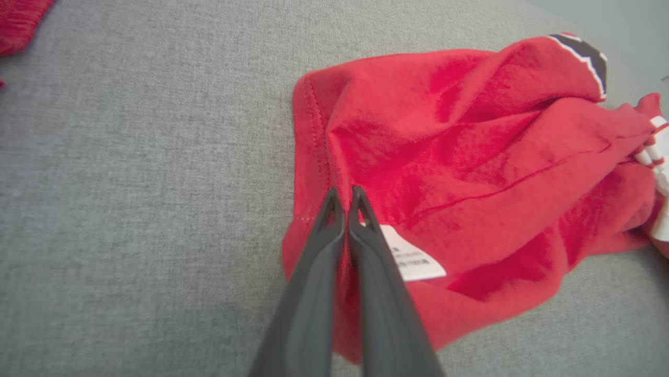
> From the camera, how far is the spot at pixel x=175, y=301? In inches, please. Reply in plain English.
From where the picture was taken, the spot at pixel x=175, y=301 is about 3.6 in away.
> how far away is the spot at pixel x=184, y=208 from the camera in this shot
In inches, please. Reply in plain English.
Looking through the camera, the spot at pixel x=184, y=208 is about 4.0 in away.
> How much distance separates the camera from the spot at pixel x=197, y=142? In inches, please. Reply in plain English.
The z-distance from the camera to the spot at pixel x=197, y=142 is 4.4 in.
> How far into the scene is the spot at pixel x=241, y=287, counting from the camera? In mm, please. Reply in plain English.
Looking through the camera, the spot at pixel x=241, y=287 is about 100 mm away.
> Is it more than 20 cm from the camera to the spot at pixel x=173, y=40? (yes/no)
no
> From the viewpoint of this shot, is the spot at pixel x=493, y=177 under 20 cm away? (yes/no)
yes
